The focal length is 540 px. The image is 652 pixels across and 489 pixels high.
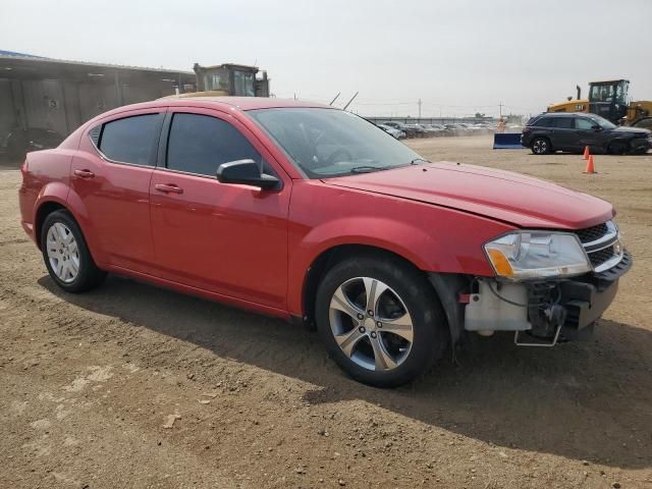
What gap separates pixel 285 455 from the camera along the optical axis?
254 cm

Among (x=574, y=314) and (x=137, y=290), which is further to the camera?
(x=137, y=290)

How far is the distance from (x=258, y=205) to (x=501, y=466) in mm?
1959

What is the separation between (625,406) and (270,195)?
2305 mm

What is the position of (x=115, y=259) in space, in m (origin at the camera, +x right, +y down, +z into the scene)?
(-1.68, 0.12, 4.32)

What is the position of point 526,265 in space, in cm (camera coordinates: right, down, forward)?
(99, 10, 266)

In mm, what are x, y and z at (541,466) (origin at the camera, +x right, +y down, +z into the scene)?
(969, 996, 2430)

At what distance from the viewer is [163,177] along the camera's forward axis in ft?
12.7

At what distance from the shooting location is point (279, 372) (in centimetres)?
336

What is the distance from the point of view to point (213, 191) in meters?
3.57

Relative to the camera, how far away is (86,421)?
9.36 feet

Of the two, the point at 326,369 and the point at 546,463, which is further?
the point at 326,369

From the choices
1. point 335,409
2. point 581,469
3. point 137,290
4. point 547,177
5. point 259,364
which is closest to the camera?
point 581,469

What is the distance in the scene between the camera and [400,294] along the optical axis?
9.40 feet

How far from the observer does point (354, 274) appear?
3016 millimetres

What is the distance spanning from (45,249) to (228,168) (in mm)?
2703

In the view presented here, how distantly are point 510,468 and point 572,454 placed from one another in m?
0.33

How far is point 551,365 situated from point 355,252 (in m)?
1.44

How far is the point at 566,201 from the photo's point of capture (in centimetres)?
312

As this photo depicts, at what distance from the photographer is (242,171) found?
322 cm

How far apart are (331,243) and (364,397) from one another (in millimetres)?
877

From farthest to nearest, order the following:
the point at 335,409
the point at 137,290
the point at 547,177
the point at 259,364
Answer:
the point at 547,177 → the point at 137,290 → the point at 259,364 → the point at 335,409

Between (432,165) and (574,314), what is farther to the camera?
(432,165)
